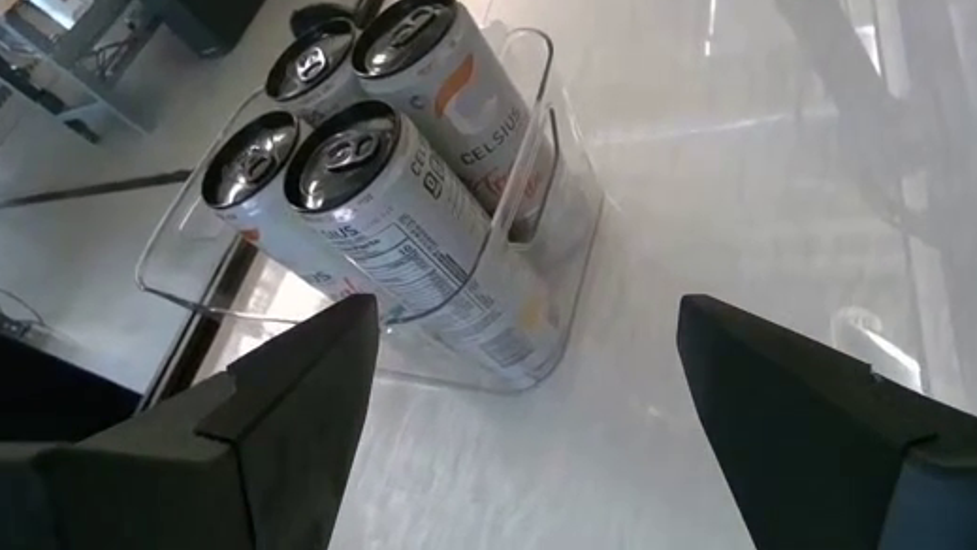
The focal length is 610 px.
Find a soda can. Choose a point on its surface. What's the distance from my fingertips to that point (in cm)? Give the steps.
Where the fingertips would meet: at (538, 324), depth ≈ 11.0 cm
Soda can: at (426, 63), depth ≈ 24.4 cm
Forward = object depth - fingertip depth = 24.4 - 11.0 = 13.4 cm
Right of the fingertips ≈ -3.2 cm
Down from the fingertips ≈ -8.1 cm
Distance = √(forward² + right² + down²) = √(13.4² + (-3.2)² + (-8.1)²) = 16.0 cm
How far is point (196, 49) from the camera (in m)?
3.598
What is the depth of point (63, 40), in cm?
326.3
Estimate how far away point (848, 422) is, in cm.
6.5
